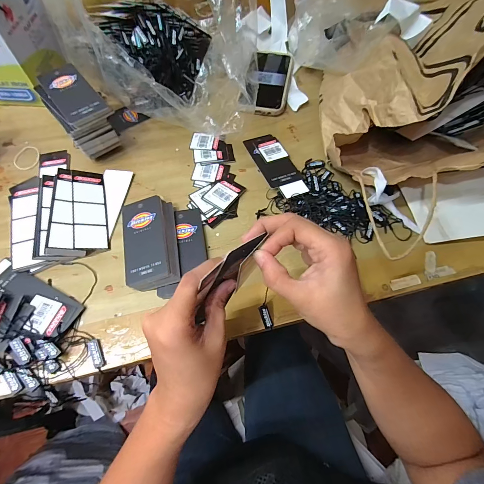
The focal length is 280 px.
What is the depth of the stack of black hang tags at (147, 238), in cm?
33.0
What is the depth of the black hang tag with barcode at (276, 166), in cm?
40.4
